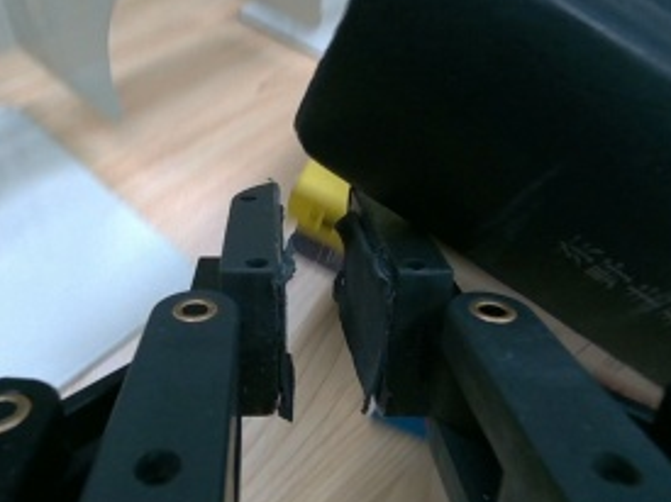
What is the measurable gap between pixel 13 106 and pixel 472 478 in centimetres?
24.6

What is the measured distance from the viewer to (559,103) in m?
0.07

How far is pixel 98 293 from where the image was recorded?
6.93 inches

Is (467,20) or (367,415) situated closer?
(467,20)

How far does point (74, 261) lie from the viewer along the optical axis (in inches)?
7.15

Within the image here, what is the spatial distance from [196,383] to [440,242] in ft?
0.15

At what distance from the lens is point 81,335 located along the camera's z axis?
0.17 metres

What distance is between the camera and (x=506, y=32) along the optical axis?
0.06 metres

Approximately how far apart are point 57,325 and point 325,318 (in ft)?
0.30

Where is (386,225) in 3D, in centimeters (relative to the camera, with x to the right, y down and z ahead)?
(0.8, -0.4, 9.1)

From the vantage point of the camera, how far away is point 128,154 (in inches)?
8.72

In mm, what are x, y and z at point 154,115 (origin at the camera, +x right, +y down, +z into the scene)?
(-85, -64, 241)

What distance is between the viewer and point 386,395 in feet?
0.28

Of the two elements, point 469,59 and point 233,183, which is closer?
point 469,59

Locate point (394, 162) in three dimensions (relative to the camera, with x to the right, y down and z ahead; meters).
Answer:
(0.009, -0.013, 0.081)

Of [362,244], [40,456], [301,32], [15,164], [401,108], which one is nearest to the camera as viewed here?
[40,456]

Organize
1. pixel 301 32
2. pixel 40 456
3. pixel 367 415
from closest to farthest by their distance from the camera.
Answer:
pixel 40 456 < pixel 367 415 < pixel 301 32

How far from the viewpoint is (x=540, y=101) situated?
67mm

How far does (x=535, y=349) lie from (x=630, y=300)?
0.77 inches

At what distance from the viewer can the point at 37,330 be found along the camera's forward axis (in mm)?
163

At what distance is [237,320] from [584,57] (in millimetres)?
53

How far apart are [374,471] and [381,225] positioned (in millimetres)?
97
